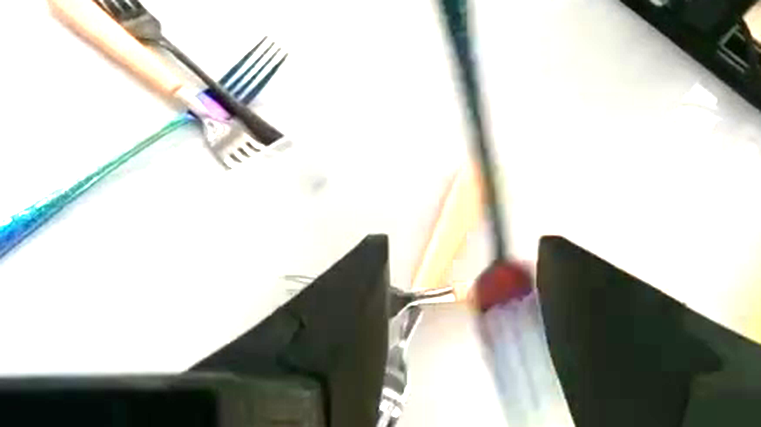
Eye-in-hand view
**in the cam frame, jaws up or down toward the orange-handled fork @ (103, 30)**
Up

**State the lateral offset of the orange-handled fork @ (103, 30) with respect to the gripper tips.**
0.196 meters to the left

